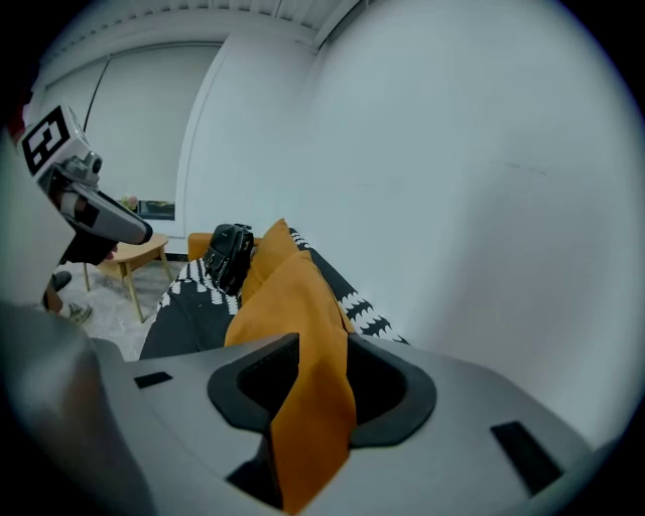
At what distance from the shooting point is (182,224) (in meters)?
1.17

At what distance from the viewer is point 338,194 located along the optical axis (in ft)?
1.72

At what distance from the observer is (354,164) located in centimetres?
44.9

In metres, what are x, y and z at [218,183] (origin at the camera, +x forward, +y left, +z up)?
(1.151, 0.969, 0.694)

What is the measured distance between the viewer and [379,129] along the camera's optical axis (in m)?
0.35

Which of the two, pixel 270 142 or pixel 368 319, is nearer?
pixel 368 319

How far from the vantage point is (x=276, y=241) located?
0.64m

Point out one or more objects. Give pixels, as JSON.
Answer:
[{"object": "cushion", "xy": [293, 293]}]

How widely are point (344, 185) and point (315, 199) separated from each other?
0.21 m

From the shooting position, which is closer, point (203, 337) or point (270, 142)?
point (203, 337)

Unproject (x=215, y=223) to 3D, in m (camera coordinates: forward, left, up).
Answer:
(1.265, 1.045, 0.348)

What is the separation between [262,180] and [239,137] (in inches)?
18.68

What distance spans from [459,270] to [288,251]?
497 mm

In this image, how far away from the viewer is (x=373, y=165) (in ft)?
1.24

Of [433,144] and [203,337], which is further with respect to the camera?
[203,337]

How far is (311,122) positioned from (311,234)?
2.692ft

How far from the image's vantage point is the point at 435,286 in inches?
9.24

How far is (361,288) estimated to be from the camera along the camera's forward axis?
0.40 meters
